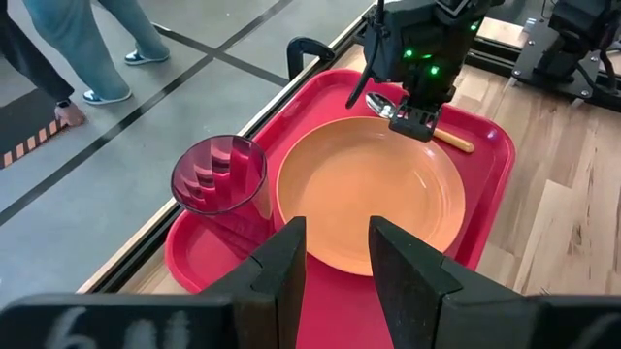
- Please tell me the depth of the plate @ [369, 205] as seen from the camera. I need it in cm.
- About 44.2 cm.
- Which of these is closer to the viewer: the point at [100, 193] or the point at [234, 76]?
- The point at [100, 193].
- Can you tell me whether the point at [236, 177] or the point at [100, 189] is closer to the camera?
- The point at [236, 177].
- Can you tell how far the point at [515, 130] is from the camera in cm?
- About 51.5 cm.
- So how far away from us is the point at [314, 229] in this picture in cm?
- About 42.3 cm.
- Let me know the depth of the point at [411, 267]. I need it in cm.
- About 7.1 cm.
